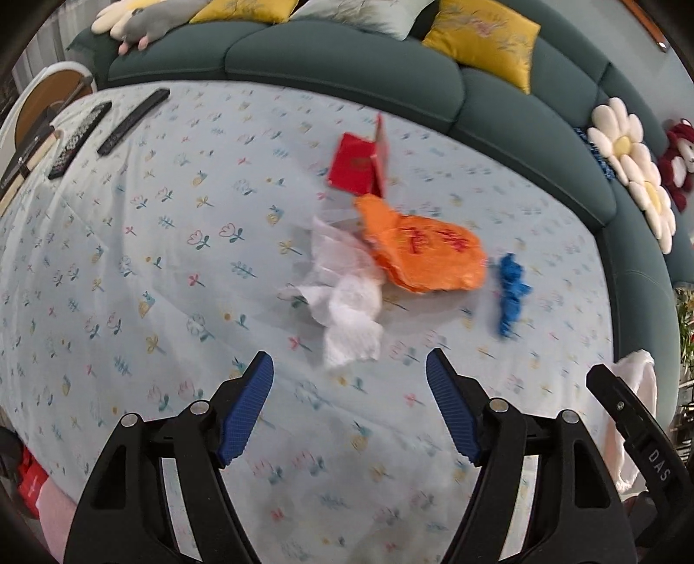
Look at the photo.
<question>How far off is point (434, 152) from whoever took this picture?</question>
<answer>30.3 centimeters.</answer>
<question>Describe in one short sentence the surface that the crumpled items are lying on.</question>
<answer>They are on a table covered with a pale cloth that has a small, colourful plant print.</answer>
<question>distance from camera to the tissue seen at (348, 303)?</question>
<answer>18.4 centimeters.</answer>
<question>camera-to-point (198, 168) minus camera-to-point (417, 401)?</question>
<answer>4.5 centimeters.</answer>
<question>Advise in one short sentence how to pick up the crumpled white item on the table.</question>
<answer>Pinch it gently from above near its middle, since it looks thin and could tear.</answer>
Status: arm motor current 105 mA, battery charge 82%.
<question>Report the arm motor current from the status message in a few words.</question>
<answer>105 mA</answer>
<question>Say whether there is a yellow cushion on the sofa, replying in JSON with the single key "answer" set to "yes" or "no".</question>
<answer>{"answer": "yes"}</answer>
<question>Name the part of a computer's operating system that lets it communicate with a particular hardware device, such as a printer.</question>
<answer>A device driver</answer>
